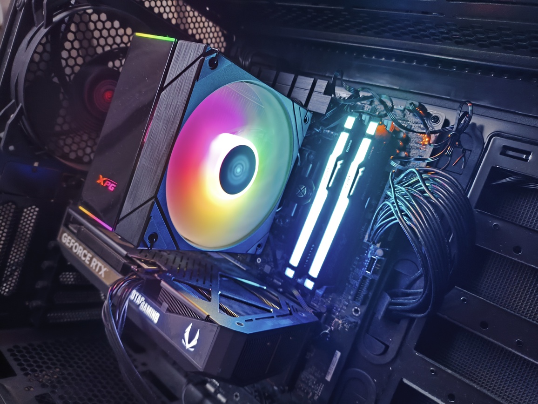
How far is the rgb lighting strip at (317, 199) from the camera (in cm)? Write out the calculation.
Endpoints: (345, 131), (293, 266)
Real size ≈ 10.8 cm
Size in the image = √((345 − 293)² + (266 − 131)²) = 145 px
Focal length ≈ 390 px
Depth = focal length × real size / size in the image = 390 × 10.8 / 145 = 29.0 cm
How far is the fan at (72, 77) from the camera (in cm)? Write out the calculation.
Endpoints: (110, 8), (46, 151)
Real size ≈ 12.4 cm
Size in the image = √((110 − 46)² + (151 − 8)²) = 157 px
Depth = focal length × real size / size in the image = 390 × 12.4 / 157 = 30.8 cm
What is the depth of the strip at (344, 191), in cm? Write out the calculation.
Endpoints: (374, 121), (312, 278)
Real size ≈ 12.1 cm
Size in the image = √((374 − 312)² + (278 − 121)²) = 169 px
Depth = focal length × real size / size in the image = 390 × 12.1 / 169 = 27.9 cm
